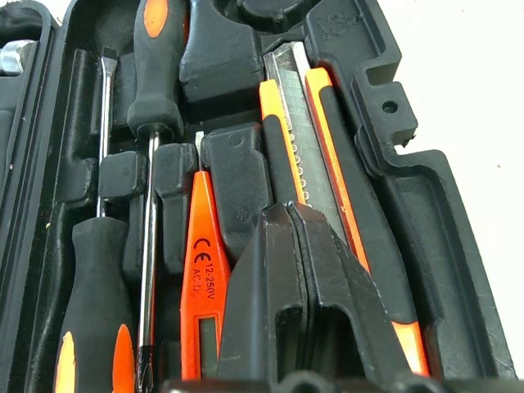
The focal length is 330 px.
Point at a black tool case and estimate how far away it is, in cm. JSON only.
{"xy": [51, 175], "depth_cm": 12.5}
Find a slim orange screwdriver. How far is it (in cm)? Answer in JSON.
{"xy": [206, 269], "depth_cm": 10.2}
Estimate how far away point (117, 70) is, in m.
0.157
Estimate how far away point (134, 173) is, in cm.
12.0
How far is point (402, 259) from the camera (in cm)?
9.3
